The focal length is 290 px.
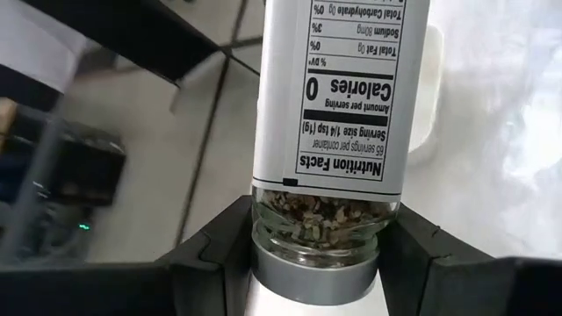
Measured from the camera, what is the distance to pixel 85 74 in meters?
3.691

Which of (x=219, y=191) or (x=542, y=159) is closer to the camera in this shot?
(x=542, y=159)

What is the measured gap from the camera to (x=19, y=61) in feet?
10.224

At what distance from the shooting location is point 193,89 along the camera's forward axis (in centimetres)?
226.0

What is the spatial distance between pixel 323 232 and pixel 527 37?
366 millimetres

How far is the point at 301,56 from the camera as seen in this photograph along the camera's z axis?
0.063 m

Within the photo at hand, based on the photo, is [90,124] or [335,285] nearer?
[335,285]

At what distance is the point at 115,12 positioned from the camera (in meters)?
1.416

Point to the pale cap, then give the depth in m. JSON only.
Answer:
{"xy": [317, 274], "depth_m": 0.068}

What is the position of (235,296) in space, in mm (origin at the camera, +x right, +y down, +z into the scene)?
(-12, 36, 75)

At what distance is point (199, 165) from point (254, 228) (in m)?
1.955

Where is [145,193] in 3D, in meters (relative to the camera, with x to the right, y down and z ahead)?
(-1.111, 0.268, 2.285)

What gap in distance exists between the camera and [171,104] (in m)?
2.407

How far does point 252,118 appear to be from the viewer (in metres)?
1.760

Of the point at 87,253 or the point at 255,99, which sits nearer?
the point at 255,99

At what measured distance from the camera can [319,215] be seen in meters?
0.070

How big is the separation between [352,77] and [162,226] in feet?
7.261

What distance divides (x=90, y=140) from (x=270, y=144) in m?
3.086
